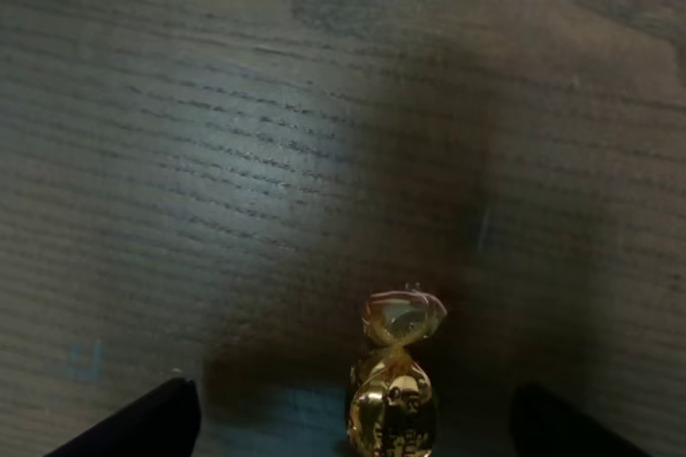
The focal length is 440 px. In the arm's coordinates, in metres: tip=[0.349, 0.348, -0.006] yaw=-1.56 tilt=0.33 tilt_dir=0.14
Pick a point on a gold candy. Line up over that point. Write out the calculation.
Gold candy: pixel (393, 391)
Going straight down, the gripper lands at: (366, 381)
Gap right in the picture ~ 0.006 m
Gap up in the picture ~ 0.002 m
Picture right, in the arm's axes = (cos(yaw), sin(yaw)) = (cos(-1.56), sin(-1.56)) = (0.011, -1.000)
Picture up, in the arm's axes = (-sin(yaw), cos(yaw)) = (1.000, 0.011)
Move = gap right * picture right + gap up * picture up = 0.006 * (0.011, -1.000) + 0.002 * (1.000, 0.011) = (0.002, -0.006) m
Target = tip + move = (0.349, 0.348) + (0.002, -0.006) = (0.351, 0.342) m
Distance to move = sqrt(0.002**2 + (-0.006)**2) = 0.006 m
Already lined up (within 0.02 m)? 0.006 < 0.02, so yes
